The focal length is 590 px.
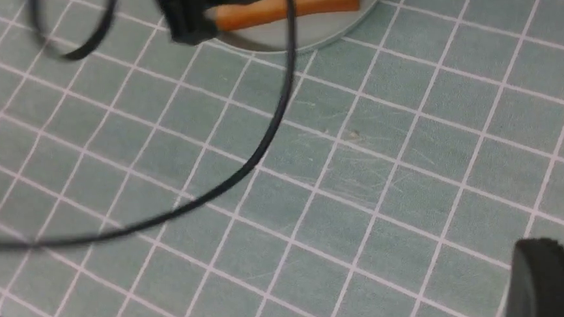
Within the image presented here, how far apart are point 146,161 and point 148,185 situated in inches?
0.79

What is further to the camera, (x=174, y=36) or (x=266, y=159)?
(x=266, y=159)

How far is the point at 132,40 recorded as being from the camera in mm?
529

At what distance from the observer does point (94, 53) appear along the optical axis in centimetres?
53.8

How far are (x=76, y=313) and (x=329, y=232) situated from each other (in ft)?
0.651

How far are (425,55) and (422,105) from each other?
41 millimetres

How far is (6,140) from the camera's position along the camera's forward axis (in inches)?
21.08

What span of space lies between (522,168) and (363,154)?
0.361 feet

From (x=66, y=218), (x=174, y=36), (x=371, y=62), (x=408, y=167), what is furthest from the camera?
(x=66, y=218)

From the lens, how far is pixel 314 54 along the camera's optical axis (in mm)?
466

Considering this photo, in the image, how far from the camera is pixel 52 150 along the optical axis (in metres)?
0.516

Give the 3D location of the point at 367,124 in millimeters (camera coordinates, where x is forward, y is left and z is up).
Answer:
(431, -63, 25)

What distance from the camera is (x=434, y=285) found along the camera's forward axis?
0.379 m

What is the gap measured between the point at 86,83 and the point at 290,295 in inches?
10.41

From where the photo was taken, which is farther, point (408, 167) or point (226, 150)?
point (226, 150)

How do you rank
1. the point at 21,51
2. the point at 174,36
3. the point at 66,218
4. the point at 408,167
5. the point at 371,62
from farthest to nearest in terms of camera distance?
the point at 21,51
the point at 66,218
the point at 371,62
the point at 408,167
the point at 174,36

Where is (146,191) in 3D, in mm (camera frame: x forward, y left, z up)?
(473, 105, -25)

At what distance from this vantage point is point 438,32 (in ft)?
1.434

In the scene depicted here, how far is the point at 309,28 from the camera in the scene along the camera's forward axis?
0.471 m

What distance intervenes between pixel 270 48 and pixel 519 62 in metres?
0.193

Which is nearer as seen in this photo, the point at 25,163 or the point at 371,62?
the point at 371,62

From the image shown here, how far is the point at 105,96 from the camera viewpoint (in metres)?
0.518

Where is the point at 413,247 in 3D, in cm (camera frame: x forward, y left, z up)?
(39.1, -8.8, -5.9)
